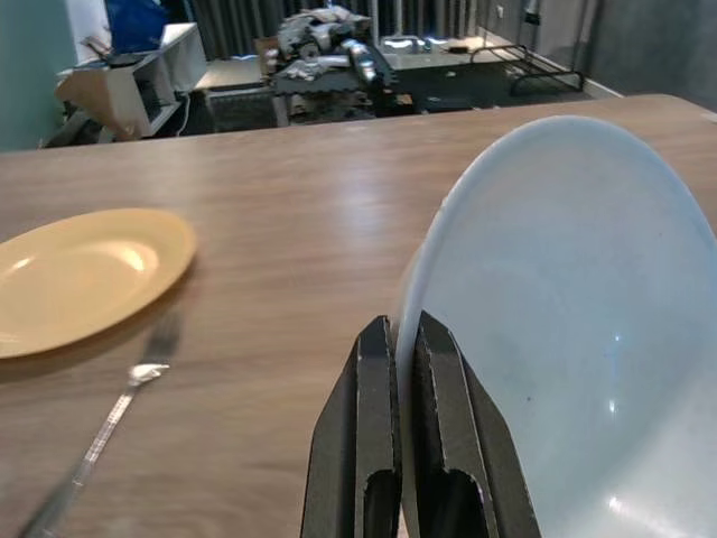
Question: Does the point at (x=478, y=280) appear closer to the camera than the point at (x=231, y=234) in this picture?
(A) Yes (B) No
Answer: A

Question: Which one's further back, the point at (x=273, y=393) or the point at (x=595, y=298)?
(A) the point at (x=595, y=298) (B) the point at (x=273, y=393)
Answer: B

Question: Estimate the camera's range to the point at (x=462, y=413).
(A) 73 mm (B) 44 mm (C) 122 mm
Answer: A

Question: Would you say the point at (x=193, y=306) sits under 200 mm away from the camera?
(A) No (B) Yes
Answer: A

Question: I'm wondering how far the point at (x=231, y=234) is from the point at (x=595, y=298).
(A) 321 mm (B) 219 mm
Answer: A

Question: Work out how far the point at (x=273, y=393) is from the point at (x=478, y=280).
(A) 623 mm (B) 319 mm (C) 164 mm (D) 84 mm
Answer: C

